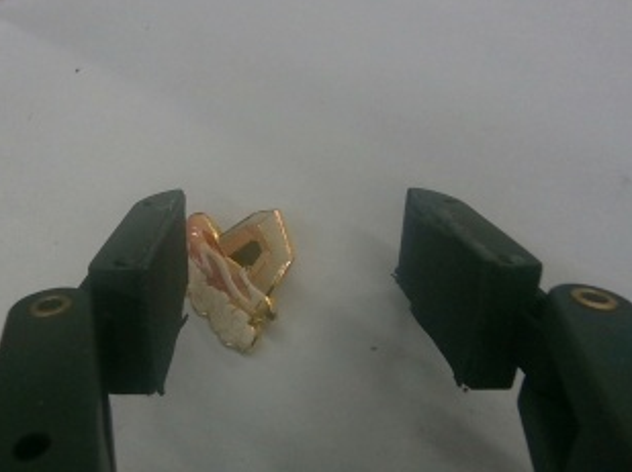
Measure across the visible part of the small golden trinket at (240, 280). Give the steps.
True size ≈ 3.1 cm
Endpoints: (239, 224), (243, 353)
Size in pixels = sqrt((243 - 239)^2 + (353 - 224)^2) = 129 px
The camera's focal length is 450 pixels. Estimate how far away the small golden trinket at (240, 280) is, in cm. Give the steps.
Depth = focal length * true size / size in pixels = 450 * 3.1 / 129 = 10.8 cm
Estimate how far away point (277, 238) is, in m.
0.105
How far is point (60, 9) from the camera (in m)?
0.173
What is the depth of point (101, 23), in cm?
16.7
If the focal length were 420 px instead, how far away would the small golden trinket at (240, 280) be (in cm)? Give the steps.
Depth = focal length * true size / size in pixels = 420 * 3.1 / 129 = 10.1 cm
